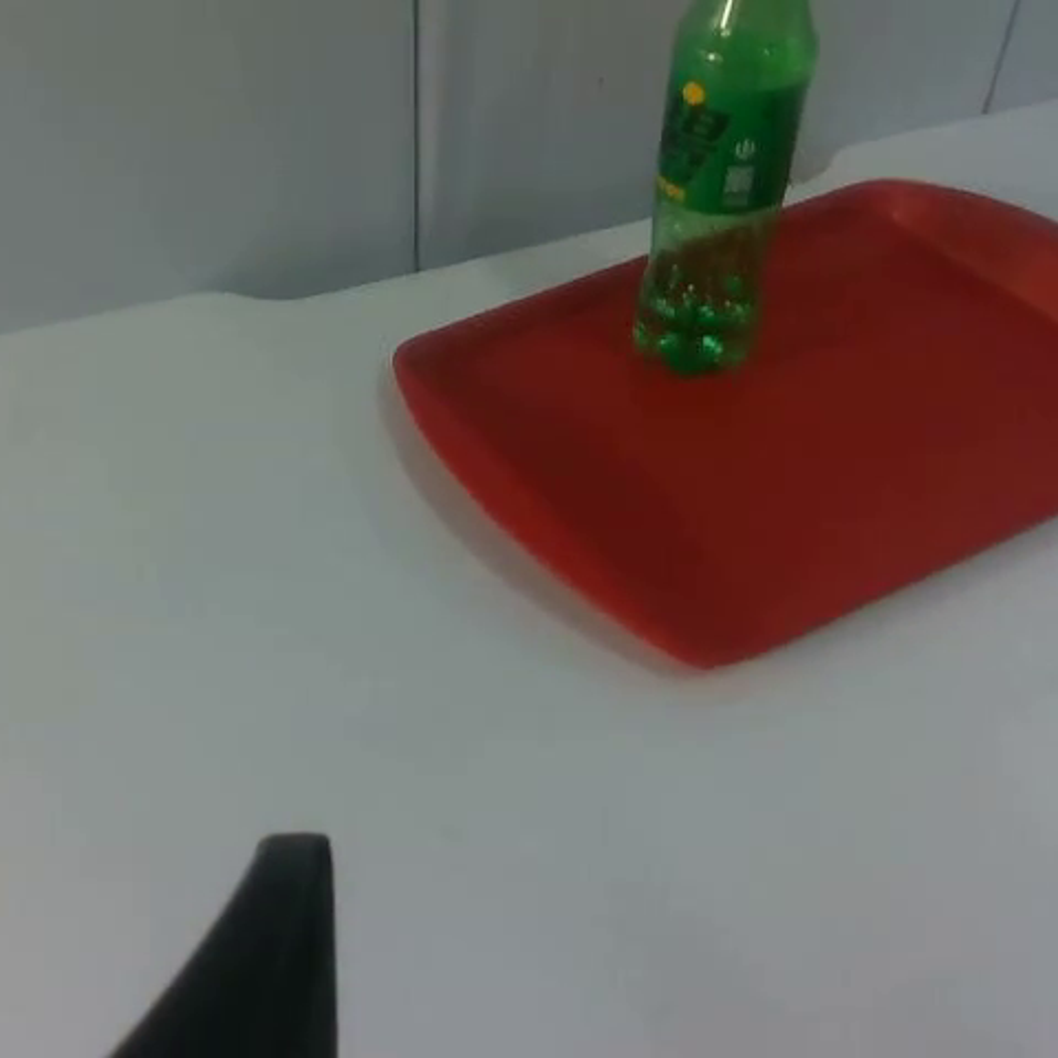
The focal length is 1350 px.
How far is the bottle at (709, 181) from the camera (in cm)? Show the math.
True span: about 5.6 cm
Edges: (660, 173), (784, 193)
Span in pixels = sqrt((784 - 660)^2 + (193 - 173)^2) = 126 px
Distance from the camera = focal length * true span / span in pixels = 1350 * 5.6 / 126 = 60.0 cm
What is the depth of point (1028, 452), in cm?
63.6
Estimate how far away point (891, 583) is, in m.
0.570
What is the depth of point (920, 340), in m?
0.702
